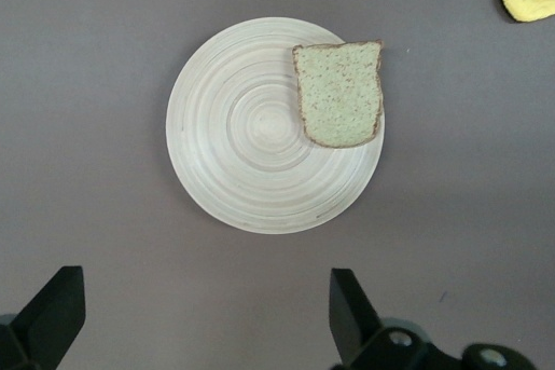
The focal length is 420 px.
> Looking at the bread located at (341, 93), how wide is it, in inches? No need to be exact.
4
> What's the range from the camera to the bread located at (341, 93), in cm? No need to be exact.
57
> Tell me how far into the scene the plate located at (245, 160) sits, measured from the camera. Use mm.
611
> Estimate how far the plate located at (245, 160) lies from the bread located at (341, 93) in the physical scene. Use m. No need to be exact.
0.17
